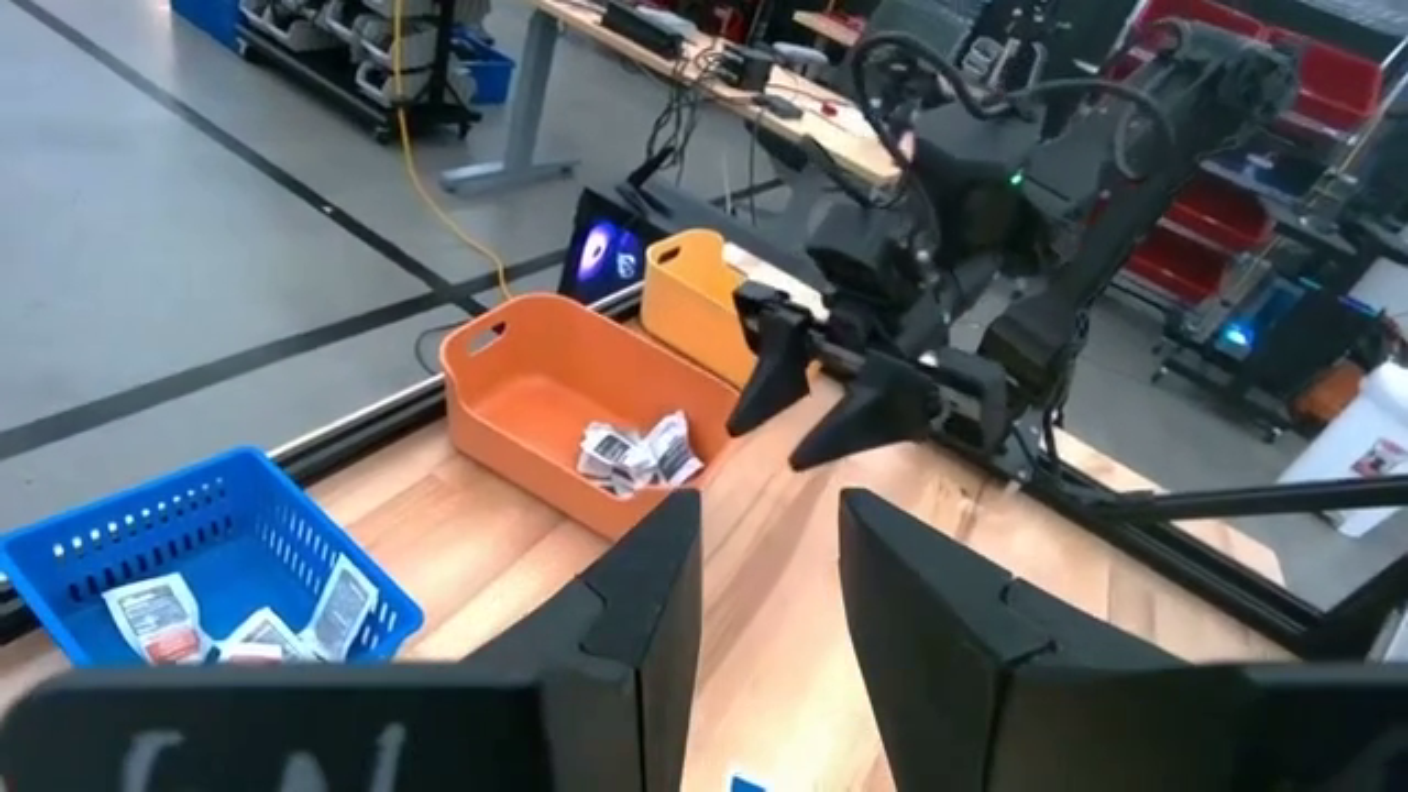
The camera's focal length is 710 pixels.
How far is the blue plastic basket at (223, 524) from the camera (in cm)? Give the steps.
True size ≈ 9.1 cm
Edges: (209, 461), (211, 637)
Size in pixels = sqrt((211 - 209)^2 + (637 - 461)^2) = 176 px
Depth = focal length * true size / size in pixels = 710 * 9.1 / 176 = 36.7 cm
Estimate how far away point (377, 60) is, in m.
2.61
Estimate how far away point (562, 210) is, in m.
2.86
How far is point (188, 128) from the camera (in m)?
2.37
